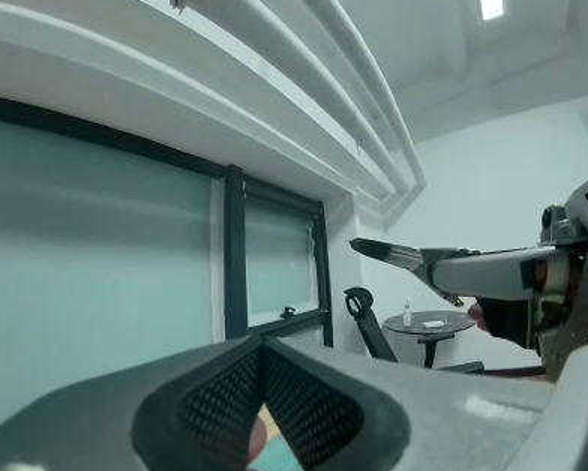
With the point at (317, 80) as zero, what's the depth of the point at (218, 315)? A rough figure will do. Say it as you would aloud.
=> Sixteen centimetres
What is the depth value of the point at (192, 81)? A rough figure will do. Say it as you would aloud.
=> Sixty-seven centimetres
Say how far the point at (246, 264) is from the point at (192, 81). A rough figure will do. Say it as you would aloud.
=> Eighty-nine centimetres
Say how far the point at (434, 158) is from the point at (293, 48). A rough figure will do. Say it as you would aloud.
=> Two hundred eight centimetres
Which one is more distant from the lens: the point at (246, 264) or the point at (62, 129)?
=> The point at (246, 264)
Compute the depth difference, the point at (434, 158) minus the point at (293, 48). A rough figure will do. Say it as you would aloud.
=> One hundred forty-eight centimetres
